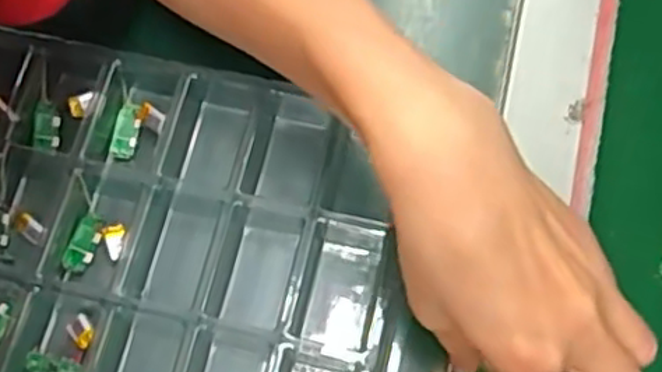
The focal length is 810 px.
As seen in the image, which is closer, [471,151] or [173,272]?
[471,151]

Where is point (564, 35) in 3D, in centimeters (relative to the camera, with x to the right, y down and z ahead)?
(11.9, -7.6, 41.4)

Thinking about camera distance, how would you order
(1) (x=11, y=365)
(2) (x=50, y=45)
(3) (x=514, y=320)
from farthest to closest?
(2) (x=50, y=45) → (1) (x=11, y=365) → (3) (x=514, y=320)

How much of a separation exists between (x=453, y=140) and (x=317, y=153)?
0.425ft

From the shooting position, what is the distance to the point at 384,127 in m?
0.278

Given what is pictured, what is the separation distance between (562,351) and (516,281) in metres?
0.031

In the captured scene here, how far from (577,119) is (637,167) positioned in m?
0.105

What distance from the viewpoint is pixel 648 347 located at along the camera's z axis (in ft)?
1.024

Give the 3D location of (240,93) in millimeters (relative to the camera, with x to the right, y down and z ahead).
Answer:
(-44, -46, 400)

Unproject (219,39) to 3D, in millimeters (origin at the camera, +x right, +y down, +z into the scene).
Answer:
(-52, -69, 383)

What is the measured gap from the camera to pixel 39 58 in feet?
1.313

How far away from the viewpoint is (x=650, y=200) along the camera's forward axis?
470mm

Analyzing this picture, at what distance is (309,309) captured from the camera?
14.39 inches

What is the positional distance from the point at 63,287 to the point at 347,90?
0.166 m

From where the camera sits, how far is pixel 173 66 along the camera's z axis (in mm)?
386

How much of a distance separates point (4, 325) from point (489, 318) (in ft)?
0.722

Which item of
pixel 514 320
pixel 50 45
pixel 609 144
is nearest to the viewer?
pixel 514 320

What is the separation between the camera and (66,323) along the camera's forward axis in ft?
1.182

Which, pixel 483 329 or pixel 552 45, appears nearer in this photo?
pixel 483 329

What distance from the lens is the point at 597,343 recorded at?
0.945ft

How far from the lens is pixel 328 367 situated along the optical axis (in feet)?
1.162

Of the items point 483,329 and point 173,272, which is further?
point 173,272

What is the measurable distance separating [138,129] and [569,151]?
0.687ft
